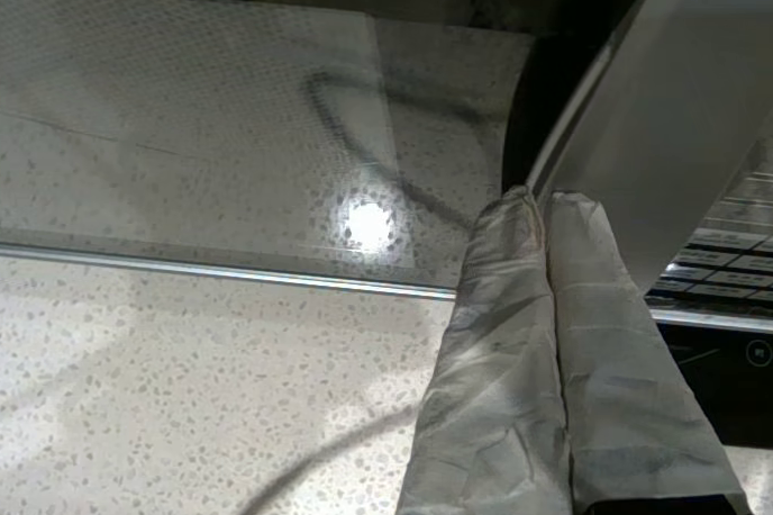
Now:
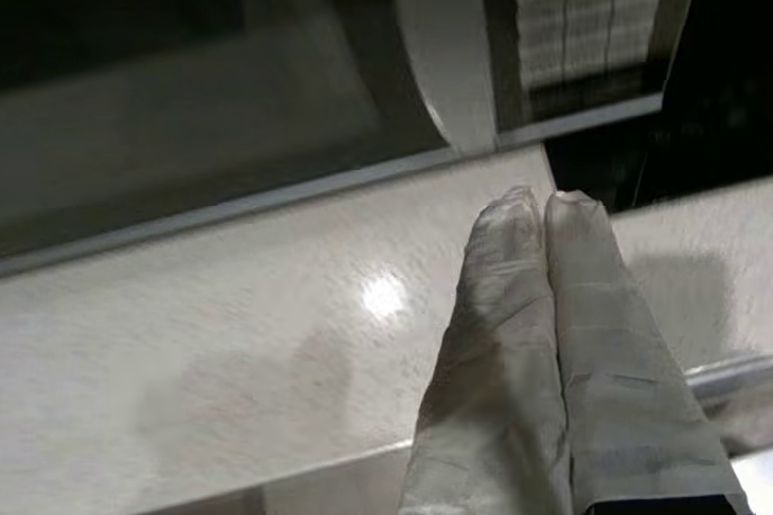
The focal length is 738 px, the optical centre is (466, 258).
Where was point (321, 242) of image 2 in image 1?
[291, 329]
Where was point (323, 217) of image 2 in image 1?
[302, 296]
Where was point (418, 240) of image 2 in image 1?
[411, 372]
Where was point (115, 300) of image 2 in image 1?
[9, 313]
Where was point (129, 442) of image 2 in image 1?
out of view
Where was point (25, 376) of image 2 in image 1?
out of view
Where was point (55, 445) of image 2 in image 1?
out of view
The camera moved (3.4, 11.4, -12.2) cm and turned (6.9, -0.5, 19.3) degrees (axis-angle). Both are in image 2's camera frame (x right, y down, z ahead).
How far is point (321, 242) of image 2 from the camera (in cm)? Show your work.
In image 1: (291, 329)
Lens distortion: small
With the camera's turn undone = (291, 329) rotated by (-6.9, 0.5, -19.3) degrees = (343, 473)
Shift in y = 473 − 242 = 231 px
Pixels from centre = 473 − 258 = 215 px
Depth = (focal length × move down − pixels from centre × move ahead) / shift = (738 × 11.4 − 215 × (-12.2)) / 231 = (8413.2 − (-2623)) / 231 = 11036.2 / 231 = 47.8 cm
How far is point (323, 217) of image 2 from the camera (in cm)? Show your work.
In image 1: (302, 296)
Lens distortion: small
With the camera's turn undone = (302, 296) rotated by (-6.9, 0.5, -19.3) degrees = (343, 437)
Shift in y = 437 − 217 = 220 px
Pixels from centre = 437 − 258 = 179 px
Depth = (focal length × move down − pixels from centre × move ahead) / shift = (738 × 11.4 − 179 × (-12.2)) / 220 = (8413.2 − (-2183.8)) / 220 = 10597 / 220 = 48.2 cm
